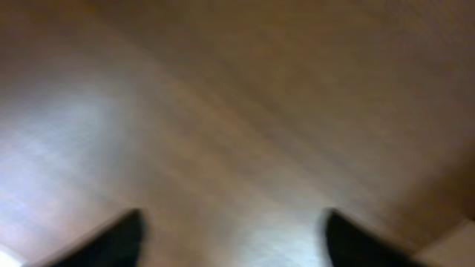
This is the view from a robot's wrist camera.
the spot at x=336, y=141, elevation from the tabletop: 0 cm
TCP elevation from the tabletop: 17 cm
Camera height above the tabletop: 25 cm
